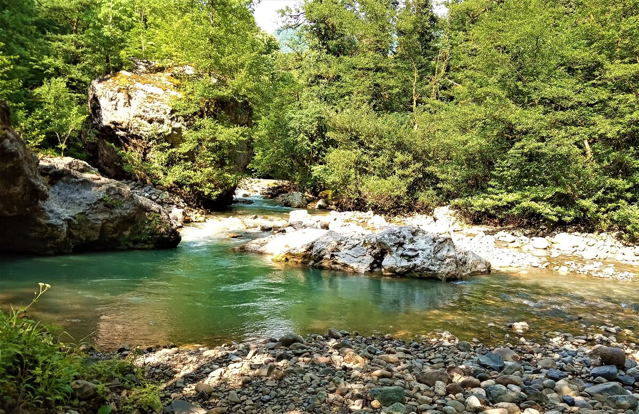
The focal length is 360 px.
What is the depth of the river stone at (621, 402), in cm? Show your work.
Edge pixels: (605, 402), (637, 401)
Real size ≈ 33.1 cm
Size in pixels = √((637 - 605)² + (402 - 401)²) = 32 px
Depth = focal length × real size / size in pixels = 360 × 33.1 / 32 = 372.4 cm
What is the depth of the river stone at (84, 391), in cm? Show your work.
Edge pixels: (71, 388), (97, 388)
Real size ≈ 19.6 cm
Size in pixels = 97 - 71 = 26 px
Depth = focal length × real size / size in pixels = 360 × 19.6 / 26 = 271.4 cm
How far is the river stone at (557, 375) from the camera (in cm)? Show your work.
Edge pixels: (547, 370), (567, 376)
Real size ≈ 26.4 cm
Size in pixels = √((567 - 547)² + (376 - 370)²) = 21 px
Depth = focal length × real size / size in pixels = 360 × 26.4 / 21 = 452.6 cm
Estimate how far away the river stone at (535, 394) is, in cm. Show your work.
Edge pixels: (521, 389), (548, 400)
Real size ≈ 30.3 cm
Size in pixels = √((548 - 521)² + (400 - 389)²) = 29 px
Depth = focal length × real size / size in pixels = 360 × 30.3 / 29 = 376.1 cm
